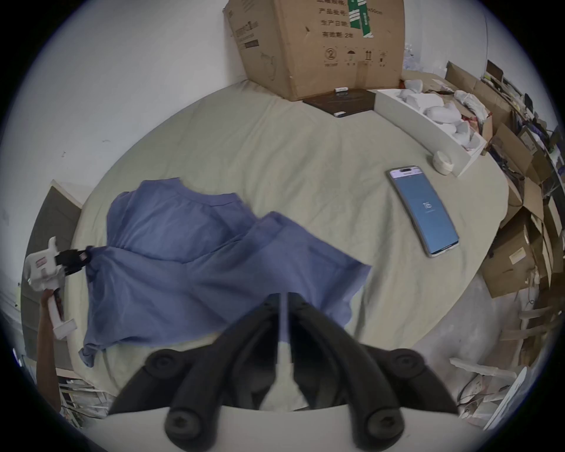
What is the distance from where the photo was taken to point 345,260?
18.8 cm

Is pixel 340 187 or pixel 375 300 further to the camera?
pixel 340 187

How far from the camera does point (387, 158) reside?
25.1 cm

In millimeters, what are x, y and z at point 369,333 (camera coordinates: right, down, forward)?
(96, 118, 144)

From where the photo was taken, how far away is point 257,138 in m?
0.336

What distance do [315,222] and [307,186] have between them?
0.211ft

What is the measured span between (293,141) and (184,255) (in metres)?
0.292

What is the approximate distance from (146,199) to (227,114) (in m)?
0.361

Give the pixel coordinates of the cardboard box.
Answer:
(318, 46)

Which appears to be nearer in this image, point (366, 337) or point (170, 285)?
point (366, 337)

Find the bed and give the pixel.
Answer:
(306, 159)

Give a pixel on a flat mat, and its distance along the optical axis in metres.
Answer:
(343,103), 0.367 metres

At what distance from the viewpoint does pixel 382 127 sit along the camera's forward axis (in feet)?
0.967

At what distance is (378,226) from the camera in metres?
0.200

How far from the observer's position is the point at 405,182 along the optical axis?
0.218 m

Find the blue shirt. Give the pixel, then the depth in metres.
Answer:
[195, 269], 0.220 metres

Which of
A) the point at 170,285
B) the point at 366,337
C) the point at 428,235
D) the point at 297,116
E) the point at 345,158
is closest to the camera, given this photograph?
the point at 366,337

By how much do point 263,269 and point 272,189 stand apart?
0.420ft

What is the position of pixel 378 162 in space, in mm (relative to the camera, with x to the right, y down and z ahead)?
(169, -112, 250)

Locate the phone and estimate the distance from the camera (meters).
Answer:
(423, 211), 0.191 meters

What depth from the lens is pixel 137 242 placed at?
272 mm

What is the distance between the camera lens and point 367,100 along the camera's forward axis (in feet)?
1.205
